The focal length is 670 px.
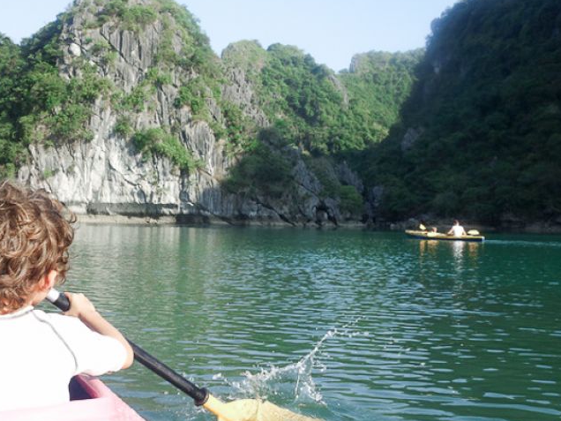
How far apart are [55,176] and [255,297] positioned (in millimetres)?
49203

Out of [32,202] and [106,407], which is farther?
[106,407]

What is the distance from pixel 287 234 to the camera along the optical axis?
153 feet

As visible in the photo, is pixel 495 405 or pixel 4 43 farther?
pixel 4 43

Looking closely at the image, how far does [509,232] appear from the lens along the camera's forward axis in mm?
58966

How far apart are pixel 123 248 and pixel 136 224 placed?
35.0m

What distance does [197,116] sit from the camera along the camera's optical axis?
215 ft

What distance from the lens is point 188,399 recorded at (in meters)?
5.90

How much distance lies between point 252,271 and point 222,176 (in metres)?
48.7

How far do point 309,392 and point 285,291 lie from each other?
24.7ft

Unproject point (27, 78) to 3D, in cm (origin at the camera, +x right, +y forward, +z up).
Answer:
(-2324, 6104, 1209)

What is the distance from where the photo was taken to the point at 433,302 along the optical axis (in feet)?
41.9

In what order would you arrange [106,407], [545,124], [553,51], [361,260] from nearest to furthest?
1. [106,407]
2. [361,260]
3. [545,124]
4. [553,51]

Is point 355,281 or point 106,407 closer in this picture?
point 106,407

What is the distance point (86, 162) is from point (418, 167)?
3913 cm

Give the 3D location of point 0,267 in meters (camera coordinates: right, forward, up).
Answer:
(-0.83, 1.95, -0.17)

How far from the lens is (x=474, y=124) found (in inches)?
3161

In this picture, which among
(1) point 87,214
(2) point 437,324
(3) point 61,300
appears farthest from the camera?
(1) point 87,214

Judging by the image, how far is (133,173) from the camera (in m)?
59.4

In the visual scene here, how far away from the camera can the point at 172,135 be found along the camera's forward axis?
63983mm

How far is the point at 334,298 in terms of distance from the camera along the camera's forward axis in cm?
1310

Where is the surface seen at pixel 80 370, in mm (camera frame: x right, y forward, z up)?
(-664, 2202, -531)

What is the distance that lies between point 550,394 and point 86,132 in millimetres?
56842
